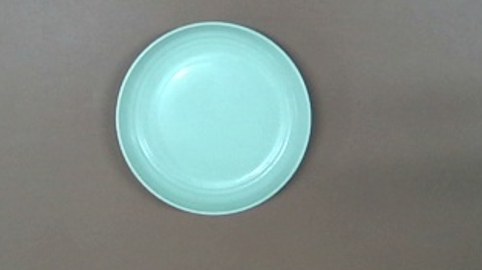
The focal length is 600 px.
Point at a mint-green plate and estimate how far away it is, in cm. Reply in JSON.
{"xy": [213, 110], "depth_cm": 63.5}
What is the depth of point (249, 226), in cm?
65.0
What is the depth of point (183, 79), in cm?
63.4
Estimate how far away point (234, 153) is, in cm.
63.8
